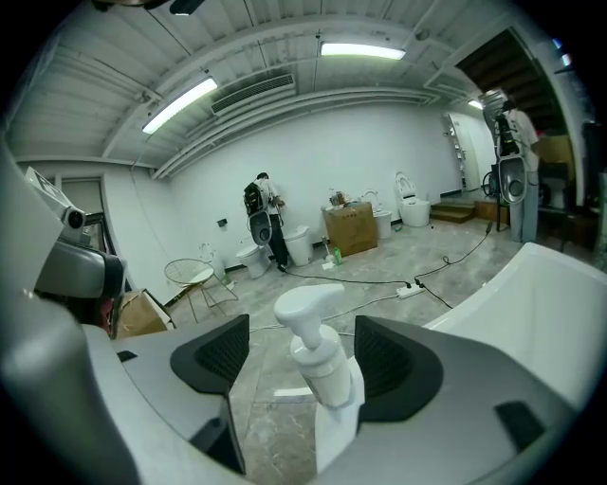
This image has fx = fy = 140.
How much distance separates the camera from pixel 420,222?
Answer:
It's 2.018 m away.
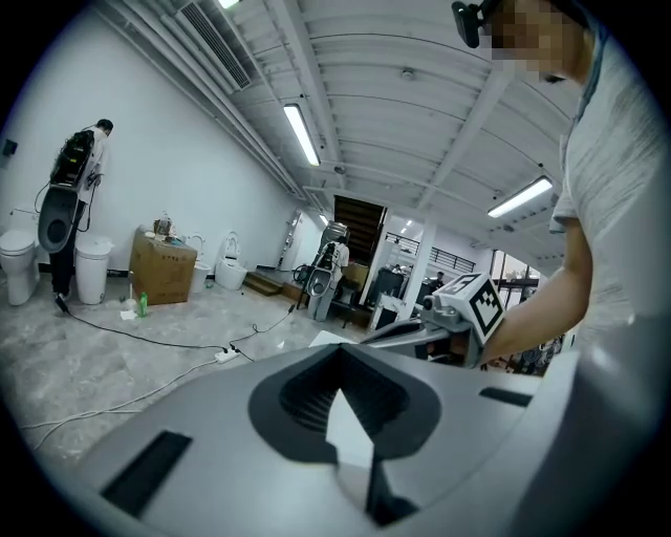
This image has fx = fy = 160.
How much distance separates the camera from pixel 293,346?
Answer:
It's 1.613 m away.
